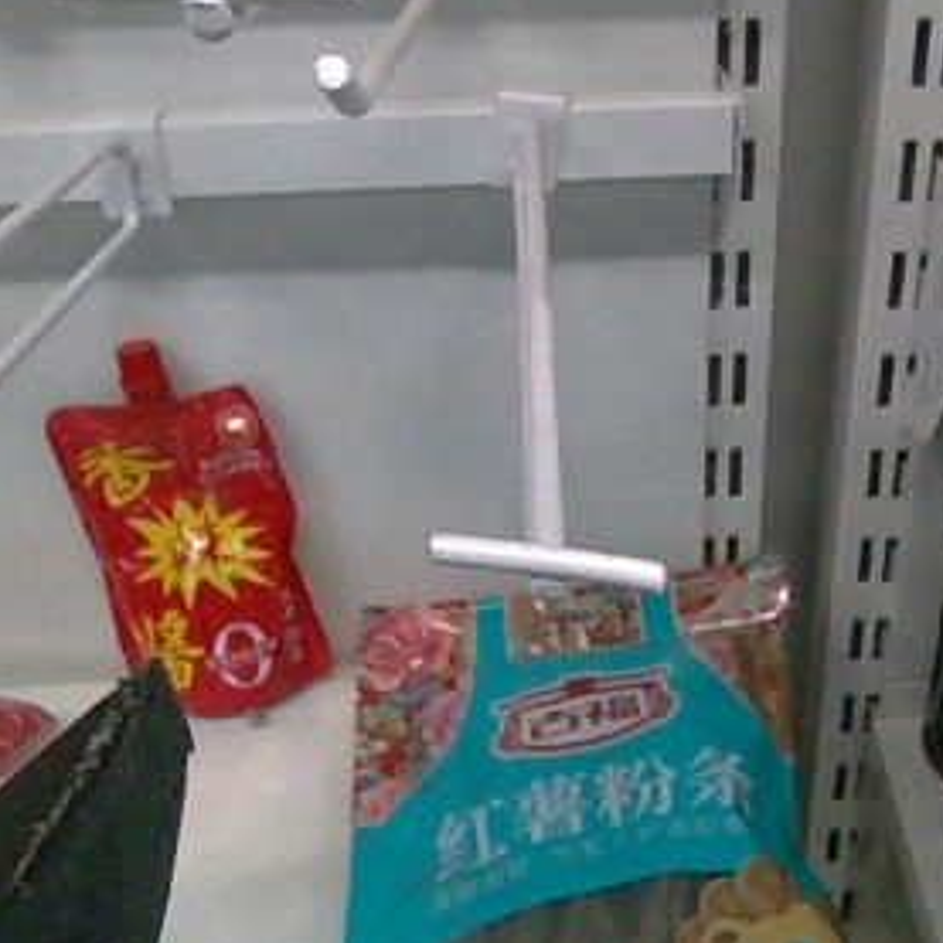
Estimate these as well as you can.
The red pouch at (195, 532): how wide? A rough figure will do. Don't use digits.
=> nine centimetres
Of the teal snack packet at (621, 941) and the red pouch at (195, 532), which lies nearer to the camera?
=> the teal snack packet
How long would a straight line from the teal snack packet at (621, 941) to the red pouch at (195, 532) be? A rough figure will do. Don't use digits.
=> twenty-six centimetres
